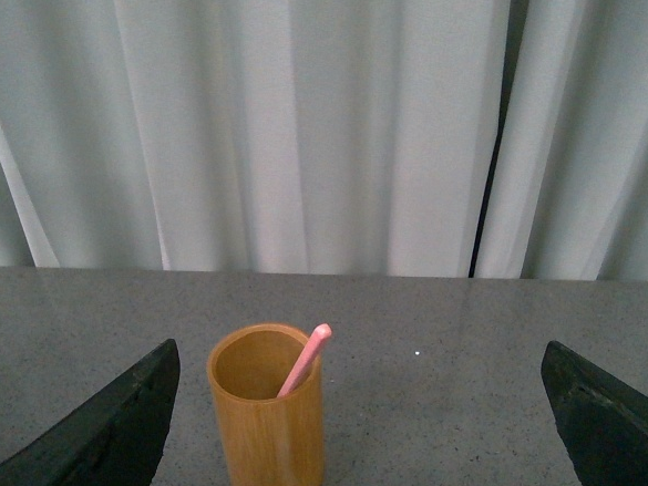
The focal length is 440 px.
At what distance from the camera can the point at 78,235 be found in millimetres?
649

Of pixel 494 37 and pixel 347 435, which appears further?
pixel 494 37

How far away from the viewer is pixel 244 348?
1.116 ft

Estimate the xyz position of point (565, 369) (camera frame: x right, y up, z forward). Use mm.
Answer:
(50, -26, 91)

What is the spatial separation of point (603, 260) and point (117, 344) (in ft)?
2.256

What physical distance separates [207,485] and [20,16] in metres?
0.545

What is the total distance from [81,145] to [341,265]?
0.398 meters

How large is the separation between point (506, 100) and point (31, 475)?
1.966 feet

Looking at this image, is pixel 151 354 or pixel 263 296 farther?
pixel 263 296

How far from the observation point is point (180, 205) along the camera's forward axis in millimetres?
608

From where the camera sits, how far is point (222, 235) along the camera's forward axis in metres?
0.652

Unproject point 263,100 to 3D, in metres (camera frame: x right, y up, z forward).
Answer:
(-0.073, 0.171, 0.531)

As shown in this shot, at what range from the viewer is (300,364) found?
0.259 m

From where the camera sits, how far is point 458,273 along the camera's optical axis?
0.649 meters

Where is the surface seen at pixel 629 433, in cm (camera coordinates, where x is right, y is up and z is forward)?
(5.2, -3.3, 7.5)

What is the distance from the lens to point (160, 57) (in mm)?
506

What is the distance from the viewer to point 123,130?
582 millimetres

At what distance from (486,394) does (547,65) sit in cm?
36.9

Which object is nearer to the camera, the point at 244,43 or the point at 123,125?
the point at 244,43

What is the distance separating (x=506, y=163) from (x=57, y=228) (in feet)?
2.084

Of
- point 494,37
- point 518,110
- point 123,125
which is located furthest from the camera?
point 123,125

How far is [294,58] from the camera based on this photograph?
0.502 metres

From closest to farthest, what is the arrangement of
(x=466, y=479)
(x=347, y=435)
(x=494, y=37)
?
(x=466, y=479) < (x=347, y=435) < (x=494, y=37)
